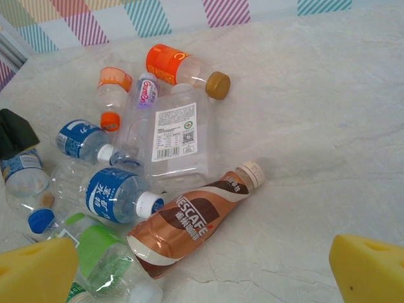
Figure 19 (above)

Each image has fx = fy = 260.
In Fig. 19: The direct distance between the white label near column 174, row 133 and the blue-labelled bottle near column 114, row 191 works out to 10 centimeters.
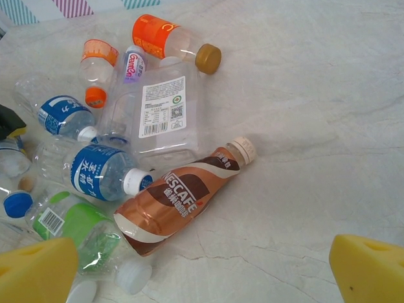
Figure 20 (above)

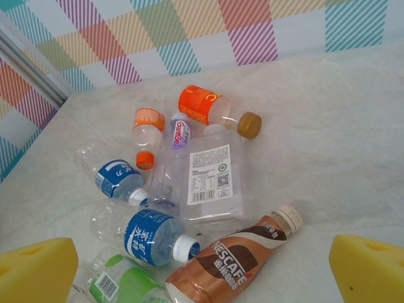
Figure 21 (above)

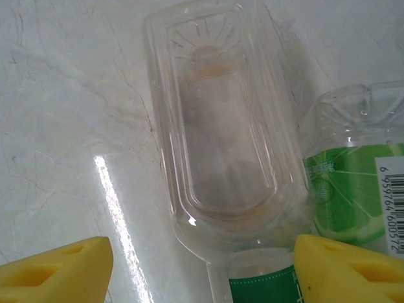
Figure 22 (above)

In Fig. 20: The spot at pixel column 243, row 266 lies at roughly 25 centimeters from the camera.
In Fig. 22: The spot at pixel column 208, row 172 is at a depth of 15 centimeters.
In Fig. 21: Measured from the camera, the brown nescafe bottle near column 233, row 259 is 25 centimeters away.
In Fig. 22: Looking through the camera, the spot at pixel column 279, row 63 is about 16 centimeters away.
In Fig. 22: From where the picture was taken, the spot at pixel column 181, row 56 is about 16 centimeters away.
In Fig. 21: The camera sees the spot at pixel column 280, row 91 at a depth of 46 centimeters.
